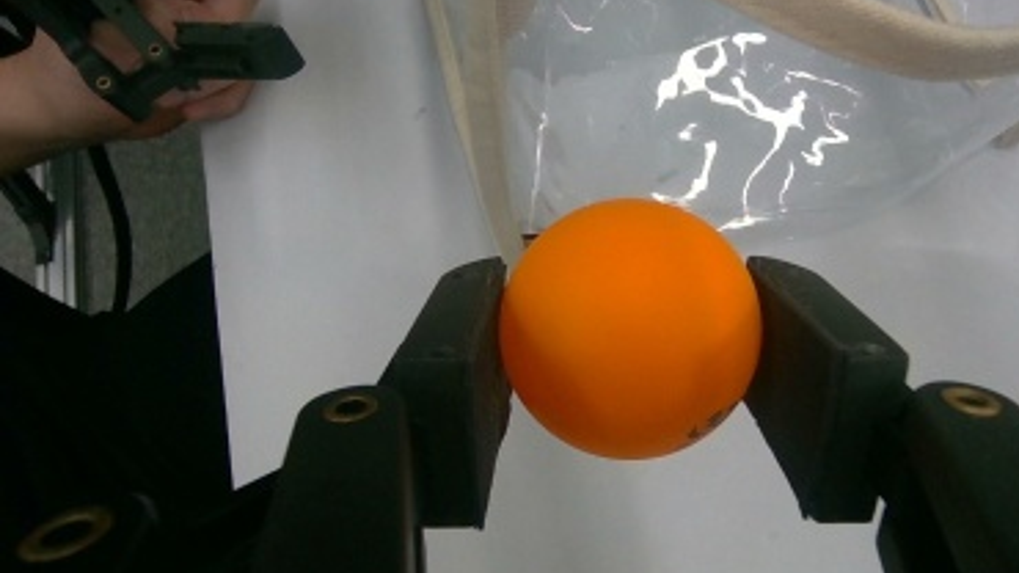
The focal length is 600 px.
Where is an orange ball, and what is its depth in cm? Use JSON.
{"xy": [632, 345], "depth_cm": 8.7}
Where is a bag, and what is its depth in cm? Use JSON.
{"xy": [769, 114], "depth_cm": 29.8}
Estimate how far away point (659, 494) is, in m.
0.269
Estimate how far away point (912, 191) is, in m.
0.280
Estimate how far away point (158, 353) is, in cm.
43.5
